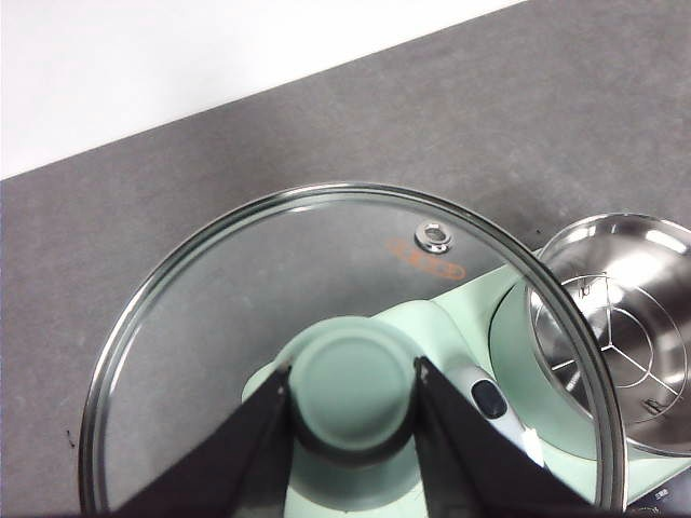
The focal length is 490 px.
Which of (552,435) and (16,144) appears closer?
(552,435)

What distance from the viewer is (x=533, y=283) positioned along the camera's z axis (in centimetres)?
16.6

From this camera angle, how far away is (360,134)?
0.539 m

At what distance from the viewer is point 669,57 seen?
0.601 meters

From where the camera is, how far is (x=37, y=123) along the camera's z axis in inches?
18.18

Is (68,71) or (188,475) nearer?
(188,475)

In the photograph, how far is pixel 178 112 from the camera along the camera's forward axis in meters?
0.532

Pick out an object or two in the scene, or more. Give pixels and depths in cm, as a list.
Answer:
- small steamer (615, 329): 38.5 cm

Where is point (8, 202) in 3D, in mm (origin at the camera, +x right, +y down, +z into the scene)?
(-345, -57, 491)

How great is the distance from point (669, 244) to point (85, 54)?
1.605ft

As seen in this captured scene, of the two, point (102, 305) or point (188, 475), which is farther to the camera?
point (102, 305)

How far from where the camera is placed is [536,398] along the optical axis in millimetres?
324

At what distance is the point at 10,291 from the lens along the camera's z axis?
0.451 meters

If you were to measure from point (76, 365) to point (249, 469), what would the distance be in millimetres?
414

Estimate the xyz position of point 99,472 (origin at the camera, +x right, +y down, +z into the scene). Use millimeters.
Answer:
(-72, 60, 139)

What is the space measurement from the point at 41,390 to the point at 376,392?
41.6 cm

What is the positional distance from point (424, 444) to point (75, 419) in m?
0.400

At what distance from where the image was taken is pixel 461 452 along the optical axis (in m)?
0.080
